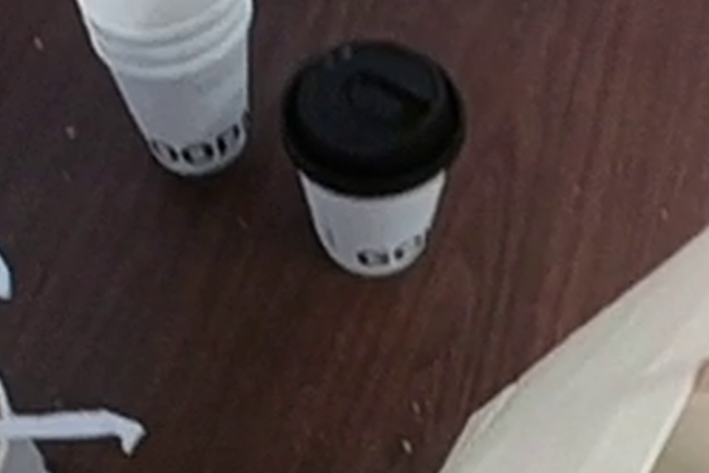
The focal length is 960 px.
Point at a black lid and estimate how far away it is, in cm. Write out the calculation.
Location: (372, 111)
Edge pixels: (285, 120), (463, 120)
Size in pixels = 463 - 285 = 178 px
True size ≈ 8.5 cm
Depth = focal length · true size / size in pixels = 960 · 8.5 / 178 = 45.8 cm
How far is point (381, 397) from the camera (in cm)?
50.1
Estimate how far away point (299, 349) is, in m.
0.51
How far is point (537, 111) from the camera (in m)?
0.61
